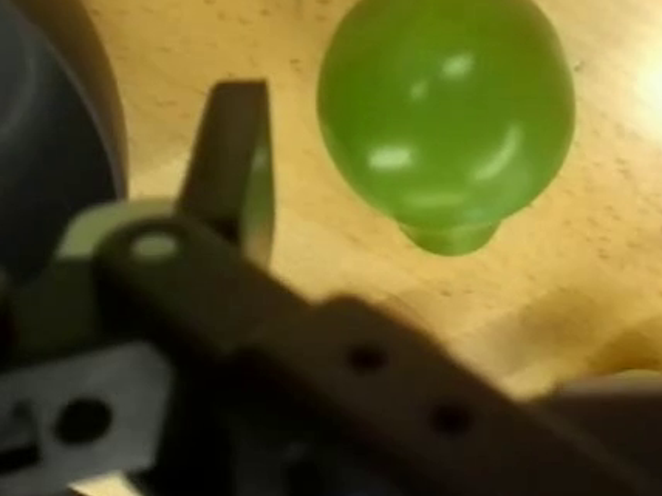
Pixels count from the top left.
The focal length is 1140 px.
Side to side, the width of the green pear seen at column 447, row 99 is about 2.4 in.
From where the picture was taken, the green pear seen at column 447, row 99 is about 9.9 in away.
